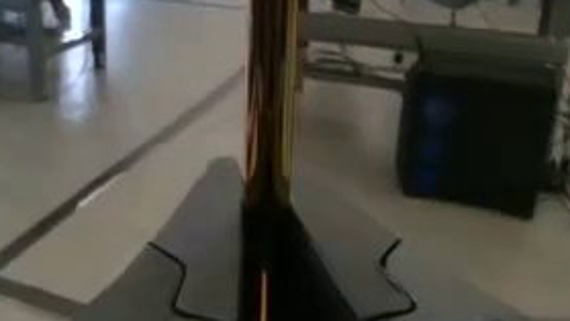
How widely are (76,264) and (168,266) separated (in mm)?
2018

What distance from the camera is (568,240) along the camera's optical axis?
229.9 cm

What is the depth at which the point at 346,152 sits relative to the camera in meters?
2.78

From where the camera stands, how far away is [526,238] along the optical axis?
229.3 cm

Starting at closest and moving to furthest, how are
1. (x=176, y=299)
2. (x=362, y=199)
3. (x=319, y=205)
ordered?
(x=176, y=299)
(x=319, y=205)
(x=362, y=199)

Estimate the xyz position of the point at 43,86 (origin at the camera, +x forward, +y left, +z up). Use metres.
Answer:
(3.097, 1.180, 0.355)

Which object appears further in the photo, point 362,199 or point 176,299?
point 362,199

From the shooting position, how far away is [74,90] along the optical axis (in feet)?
10.54

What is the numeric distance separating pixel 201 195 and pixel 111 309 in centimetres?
3.0

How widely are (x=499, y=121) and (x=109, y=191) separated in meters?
1.38

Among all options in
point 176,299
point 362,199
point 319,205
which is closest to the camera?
point 176,299

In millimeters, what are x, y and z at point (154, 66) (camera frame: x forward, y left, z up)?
(3606, 735, 524)

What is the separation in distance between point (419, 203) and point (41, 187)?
4.464ft

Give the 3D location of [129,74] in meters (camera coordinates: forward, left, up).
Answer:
(3.457, 0.838, 0.460)

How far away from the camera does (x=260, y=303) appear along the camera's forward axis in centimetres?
9.6

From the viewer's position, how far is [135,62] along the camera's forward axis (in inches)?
142.72

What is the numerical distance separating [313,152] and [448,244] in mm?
728

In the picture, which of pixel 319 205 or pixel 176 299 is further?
pixel 319 205

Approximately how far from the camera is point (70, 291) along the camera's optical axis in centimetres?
185.9

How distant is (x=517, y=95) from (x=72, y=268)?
152.6 cm

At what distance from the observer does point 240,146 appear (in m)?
2.78

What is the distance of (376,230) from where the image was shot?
0.267 feet
